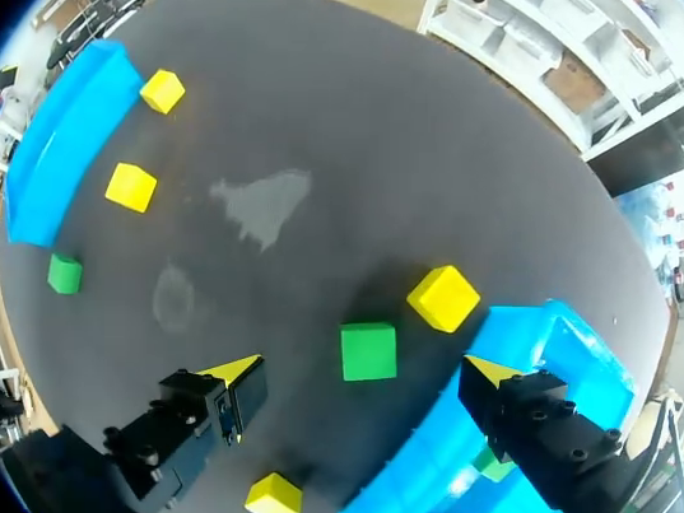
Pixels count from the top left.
(1) Can you tell whether the green cube is broader than 2 inches?
Solution: no
